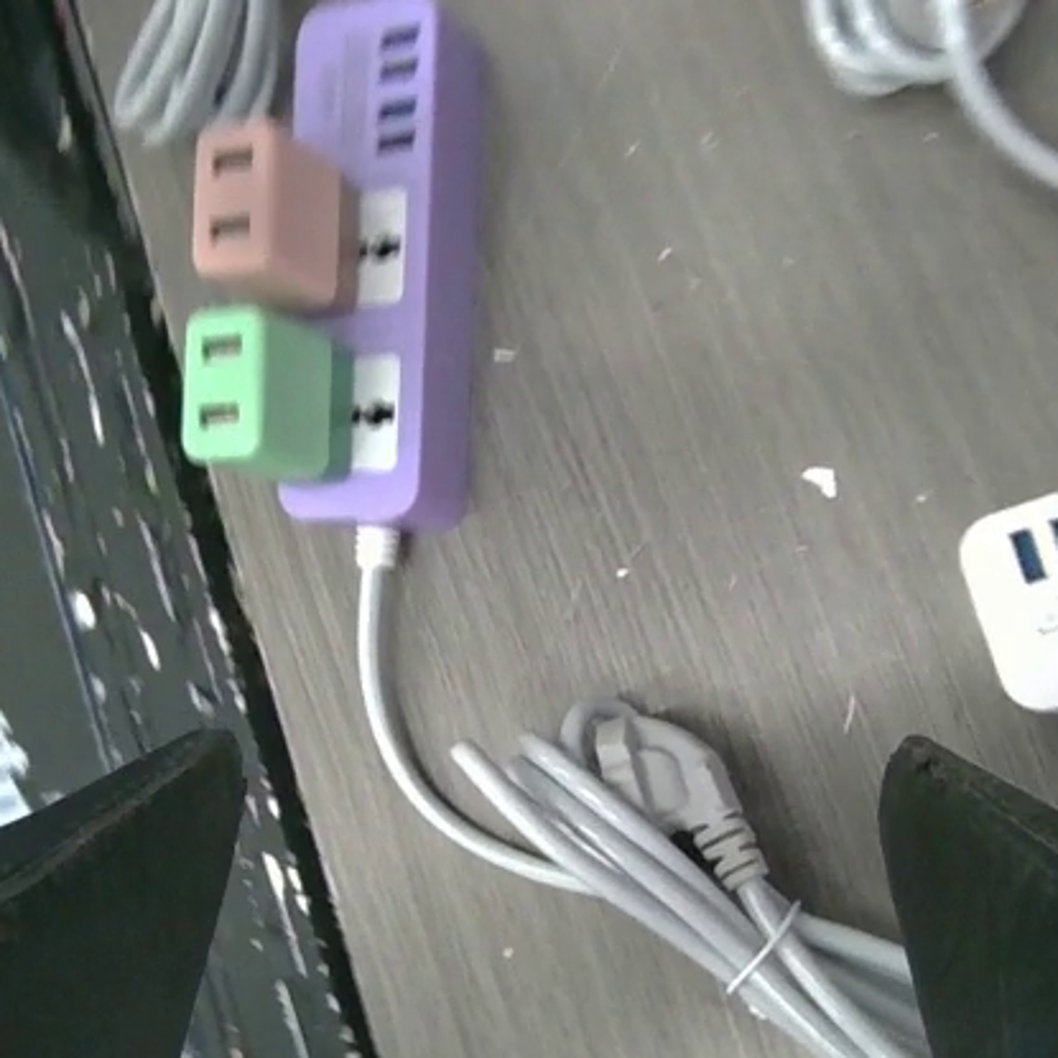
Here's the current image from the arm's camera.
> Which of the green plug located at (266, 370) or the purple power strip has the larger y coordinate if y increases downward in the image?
the green plug
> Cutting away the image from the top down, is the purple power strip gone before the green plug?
yes
